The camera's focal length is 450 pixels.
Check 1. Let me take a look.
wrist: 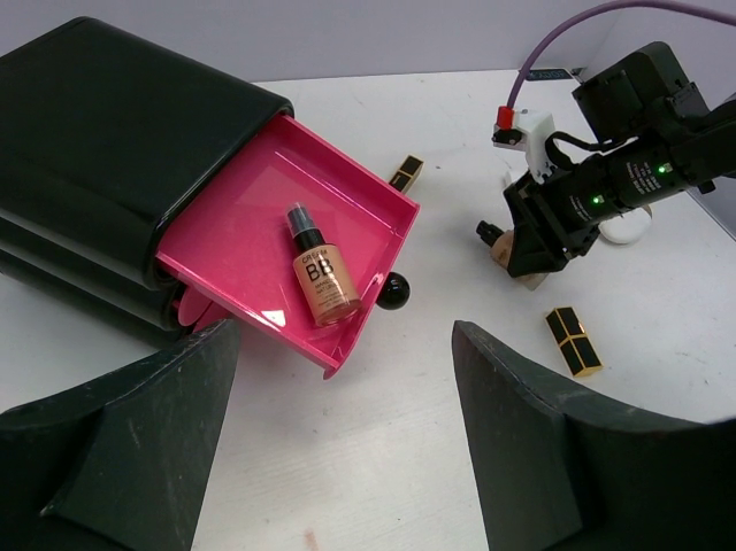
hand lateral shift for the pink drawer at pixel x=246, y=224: left: 8 centimetres
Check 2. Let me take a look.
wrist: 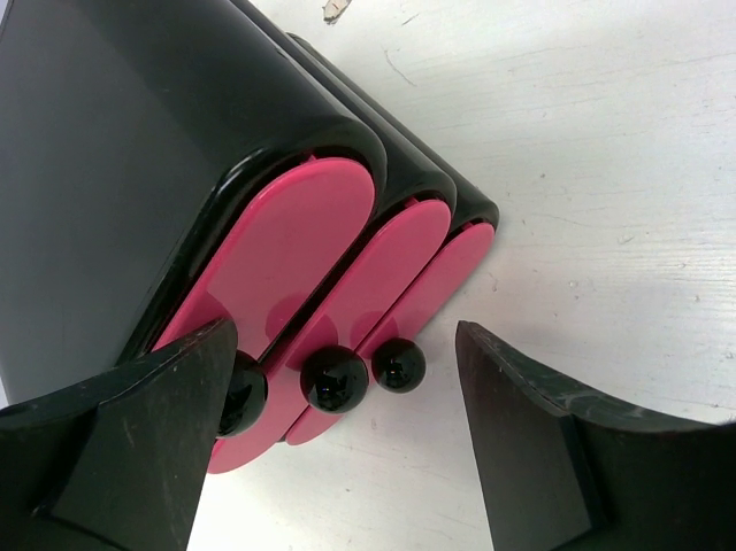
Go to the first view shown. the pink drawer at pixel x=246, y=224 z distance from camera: 35 centimetres
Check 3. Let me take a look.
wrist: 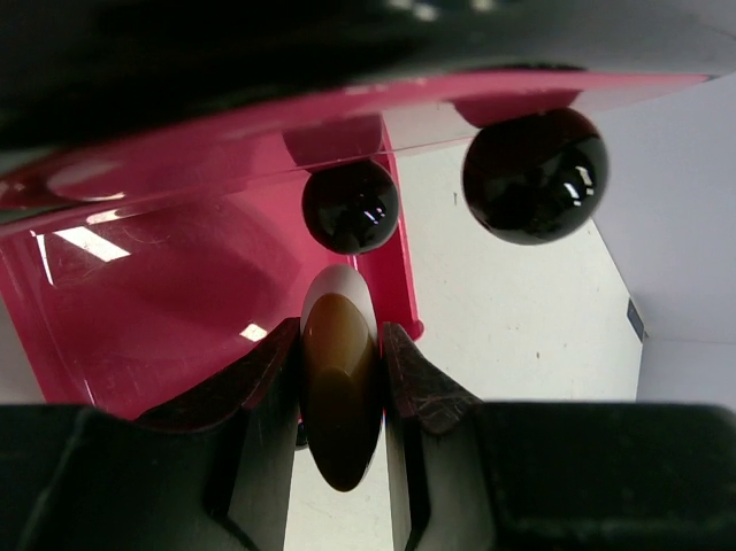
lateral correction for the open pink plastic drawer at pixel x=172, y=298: left
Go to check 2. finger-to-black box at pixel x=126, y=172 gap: 9 centimetres
